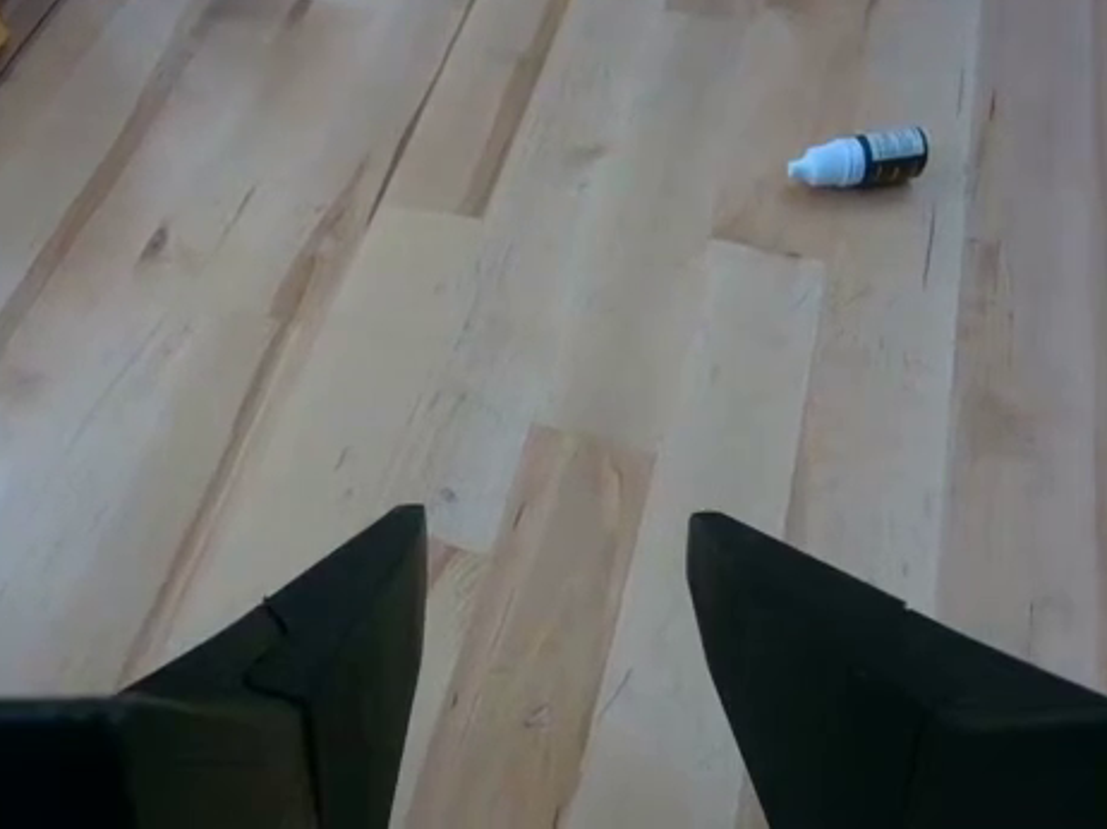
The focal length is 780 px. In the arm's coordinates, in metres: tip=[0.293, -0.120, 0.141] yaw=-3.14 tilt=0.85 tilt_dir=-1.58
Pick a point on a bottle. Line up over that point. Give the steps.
Bottle: at (863, 159)
Where the gripper would land: (522, 690)
Gap right in the picture: about 0.129 m
Gap up in the picture: about 0.180 m
Picture right, in the arm's axes = (cos(yaw), sin(yaw)) = (cos(-3.14), sin(-3.14)) = (-1.000, -0.002)
Picture up, in the arm's axes = (-sin(yaw), cos(yaw)) = (0.002, -1.000)
Move = gap right * picture right + gap up * picture up = 0.129 * (-1.000, -0.002) + 0.180 * (0.002, -1.000) = (-0.129, -0.180) m
New position = tip + move = (0.293, -0.120) + (-0.129, -0.180) = (0.164, -0.300) m
Length of the move = sqrt((-0.129)^2 + (-0.180)^2) = 0.221 m
Lined up to begin with (within 0.02 m)? 0.221 >= 0.02, so no
